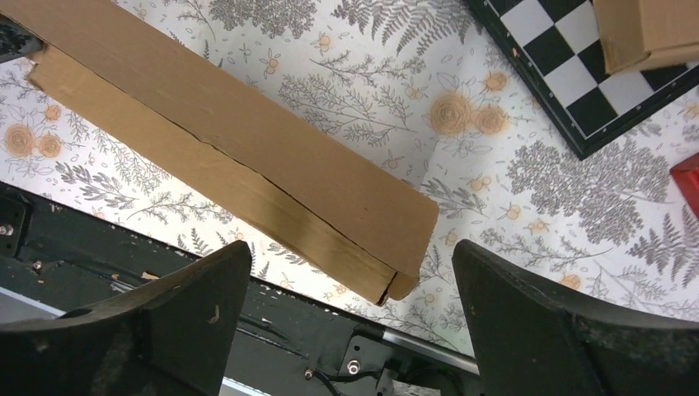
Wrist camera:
Q1. how far ahead along the gripper direction is the box located at x=289, y=181
Answer in meters.
A1. about 0.049 m

Q2. In this image, how far are the gripper's fingertips from the checkered board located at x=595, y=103, in meters?
A2. about 0.314 m

Q3. Would you say the box located at x=289, y=181 is left or right of the gripper?
A3. left

